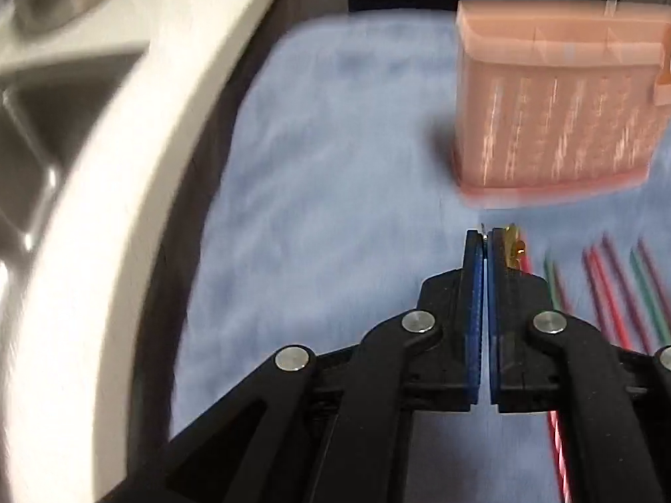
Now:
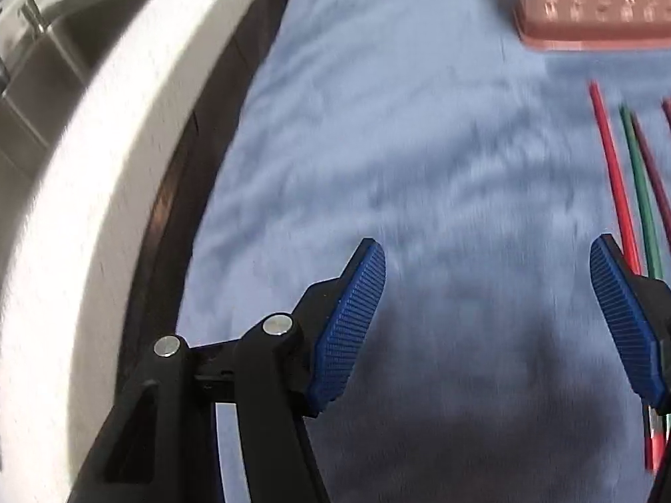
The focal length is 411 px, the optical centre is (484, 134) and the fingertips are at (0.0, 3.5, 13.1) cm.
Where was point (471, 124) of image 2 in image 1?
[413, 280]
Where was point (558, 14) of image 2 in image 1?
[493, 171]
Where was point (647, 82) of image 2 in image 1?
[571, 233]
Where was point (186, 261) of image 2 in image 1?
[169, 387]
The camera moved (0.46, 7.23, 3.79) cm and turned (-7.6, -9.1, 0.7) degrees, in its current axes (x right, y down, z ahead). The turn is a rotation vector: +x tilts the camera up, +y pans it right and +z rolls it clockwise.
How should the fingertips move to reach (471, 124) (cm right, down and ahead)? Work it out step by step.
Match in image 1: (413, 280)
Lens distortion: too large to triangulate
Depth ~ 25.5 cm
Right of the camera = (x - centre x) * depth / focal length = (471 - 484) * 25.5 / 411 = -0.8 cm
Down from the camera = (y - centre y) * depth / focal length = (124 - 134) * 25.5 / 411 = -0.6 cm
From the fingertips = (right, down, depth) - fingertips = (-0.8, -0.6, 25.5) - (0.0, 3.5, 13.1) = (-0.8, -4.1, 12.4) cm
Between the fingers? no
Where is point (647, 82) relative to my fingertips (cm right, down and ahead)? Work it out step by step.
Match in image 1: (571, 233)
Lens distortion: too large to triangulate
Depth ~ 27.7 cm
Right of the camera ~ 11.7 cm
Down from the camera ~ -3.7 cm
From the fingertips = (right, down, depth) - fingertips = (11.7, -3.7, 27.7) - (0.0, 3.5, 13.1) = (11.7, -7.2, 14.6) cm
Between the fingers? no
